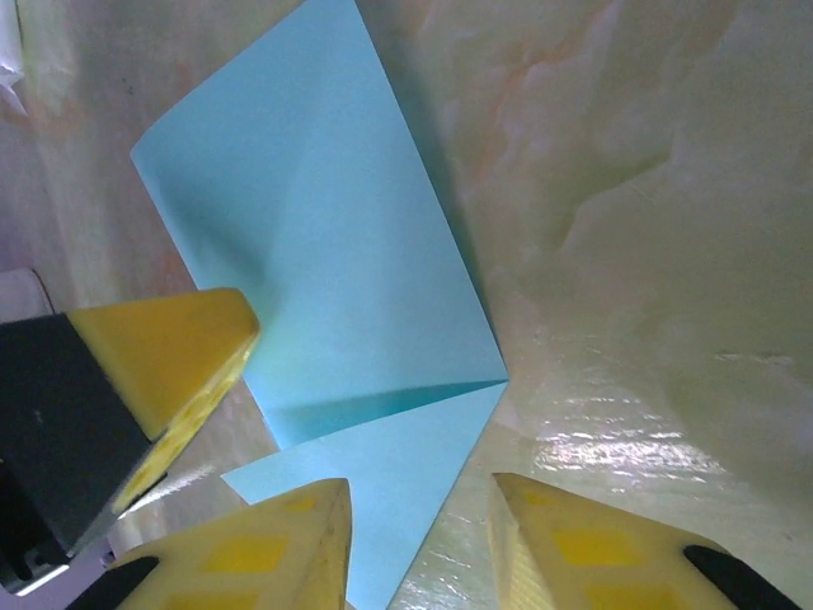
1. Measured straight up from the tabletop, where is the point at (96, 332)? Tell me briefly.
Relative to the tabletop, the height of the point at (96, 332) is 6.8 centimeters.
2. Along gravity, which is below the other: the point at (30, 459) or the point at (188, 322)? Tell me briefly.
Of the point at (30, 459) and the point at (188, 322), the point at (188, 322) is lower.
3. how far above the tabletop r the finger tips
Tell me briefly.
The tool tip's height over the tabletop is 4.1 centimeters.
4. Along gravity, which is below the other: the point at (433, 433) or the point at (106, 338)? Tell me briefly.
Of the point at (433, 433) and the point at (106, 338), the point at (433, 433) is lower.
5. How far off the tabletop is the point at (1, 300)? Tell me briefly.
Measured up from the tabletop, the point at (1, 300) is at 3.2 centimeters.
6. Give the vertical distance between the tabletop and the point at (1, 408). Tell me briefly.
The point at (1, 408) is 8.7 centimeters above the tabletop.
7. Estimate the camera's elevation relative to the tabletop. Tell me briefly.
The lens's height over the tabletop is 9.8 centimeters.
